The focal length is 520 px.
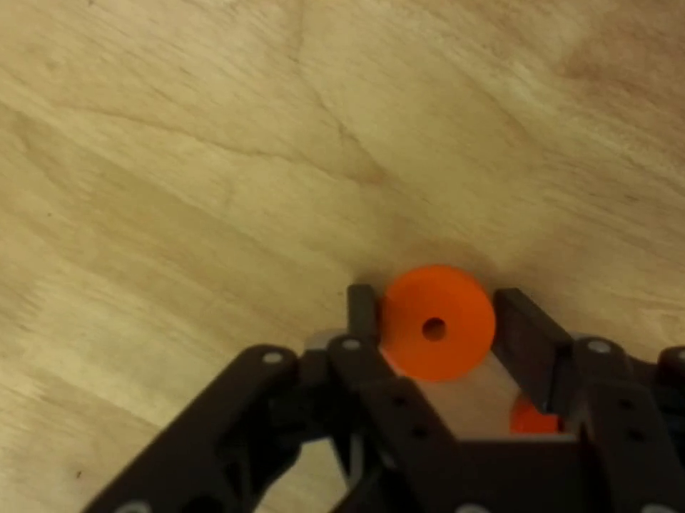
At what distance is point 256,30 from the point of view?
0.493 feet

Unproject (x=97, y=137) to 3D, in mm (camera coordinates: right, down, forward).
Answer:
(-75, -36, 159)

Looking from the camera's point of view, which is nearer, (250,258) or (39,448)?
(250,258)

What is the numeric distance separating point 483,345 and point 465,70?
0.266ft

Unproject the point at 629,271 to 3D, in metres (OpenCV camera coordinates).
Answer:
(0.089, 0.005, 0.164)

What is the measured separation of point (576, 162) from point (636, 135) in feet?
0.06

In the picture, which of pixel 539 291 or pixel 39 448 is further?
pixel 39 448

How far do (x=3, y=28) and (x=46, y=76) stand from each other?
17mm

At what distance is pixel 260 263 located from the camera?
167 mm

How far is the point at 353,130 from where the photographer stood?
15.6 centimetres

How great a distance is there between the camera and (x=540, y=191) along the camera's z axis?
0.16 metres

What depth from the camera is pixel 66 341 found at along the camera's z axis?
0.18 meters

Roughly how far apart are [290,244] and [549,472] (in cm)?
10.1

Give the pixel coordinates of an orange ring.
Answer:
(444, 292)

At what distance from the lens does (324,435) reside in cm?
12.1

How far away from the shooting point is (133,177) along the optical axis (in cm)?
16.2

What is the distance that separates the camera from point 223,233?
16.5 centimetres
